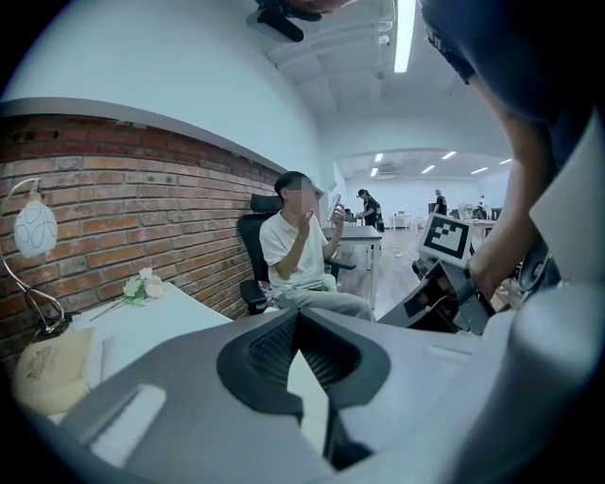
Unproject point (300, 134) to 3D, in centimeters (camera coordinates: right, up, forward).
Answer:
(1.9, 139.2, 164.5)

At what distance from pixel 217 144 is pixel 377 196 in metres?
5.801

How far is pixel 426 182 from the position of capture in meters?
4.279

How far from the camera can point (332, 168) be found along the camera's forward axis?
8.687 ft

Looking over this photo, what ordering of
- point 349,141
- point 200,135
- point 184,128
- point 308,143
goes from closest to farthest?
point 184,128, point 200,135, point 308,143, point 349,141

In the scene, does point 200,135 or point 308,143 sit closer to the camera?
point 200,135

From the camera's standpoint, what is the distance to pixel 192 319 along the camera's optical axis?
0.894ft

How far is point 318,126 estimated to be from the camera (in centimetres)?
257.7

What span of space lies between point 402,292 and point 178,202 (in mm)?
2424

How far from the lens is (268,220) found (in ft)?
2.754

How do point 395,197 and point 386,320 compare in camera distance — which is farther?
point 395,197

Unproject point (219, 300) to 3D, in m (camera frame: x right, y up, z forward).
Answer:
(-0.466, -0.359, 0.746)

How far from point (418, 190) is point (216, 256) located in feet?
21.831

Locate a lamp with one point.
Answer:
(33,232)

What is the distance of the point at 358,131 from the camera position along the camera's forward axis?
2.345 meters

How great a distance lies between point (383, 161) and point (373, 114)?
288.1 centimetres

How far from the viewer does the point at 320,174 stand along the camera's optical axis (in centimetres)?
258.3

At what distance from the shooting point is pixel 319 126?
8.407 feet
